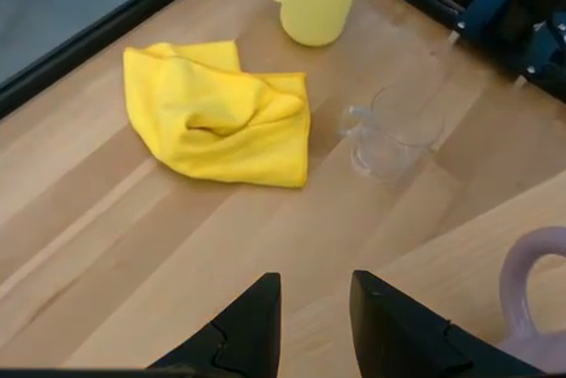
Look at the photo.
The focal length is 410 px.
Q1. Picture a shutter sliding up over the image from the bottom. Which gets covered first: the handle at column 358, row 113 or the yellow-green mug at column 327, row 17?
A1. The handle

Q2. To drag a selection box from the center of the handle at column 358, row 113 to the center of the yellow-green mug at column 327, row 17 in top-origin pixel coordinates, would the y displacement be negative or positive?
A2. Negative

